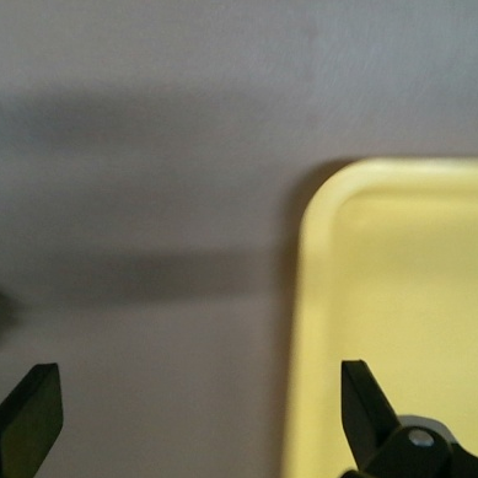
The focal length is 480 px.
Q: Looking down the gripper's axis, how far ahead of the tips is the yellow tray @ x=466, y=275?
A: about 118 mm
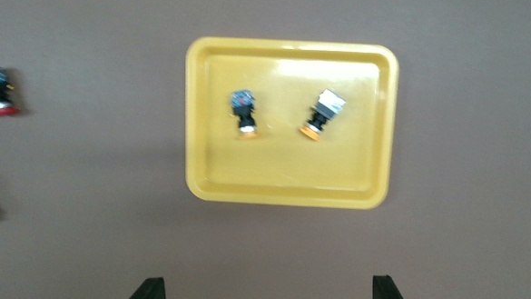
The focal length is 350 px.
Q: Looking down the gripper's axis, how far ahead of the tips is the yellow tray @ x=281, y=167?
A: about 445 mm
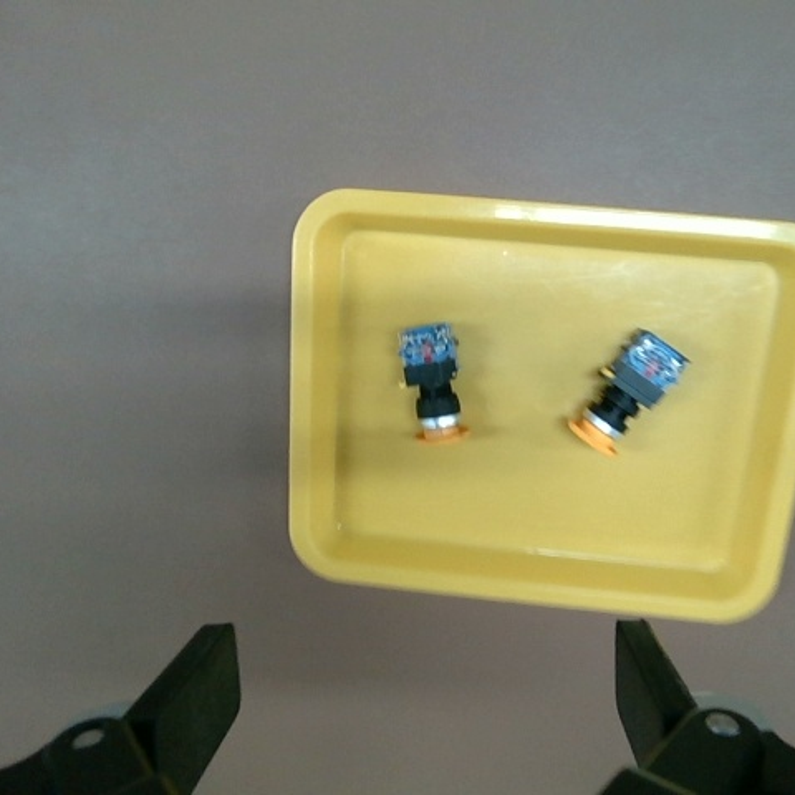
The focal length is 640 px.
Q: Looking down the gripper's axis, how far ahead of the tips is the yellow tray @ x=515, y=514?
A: about 292 mm
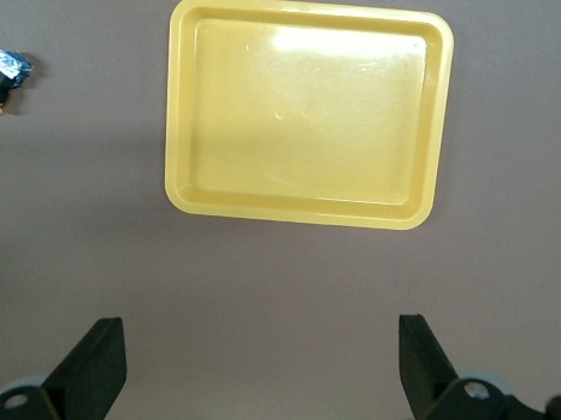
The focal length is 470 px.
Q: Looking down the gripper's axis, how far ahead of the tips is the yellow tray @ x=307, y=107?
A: about 433 mm
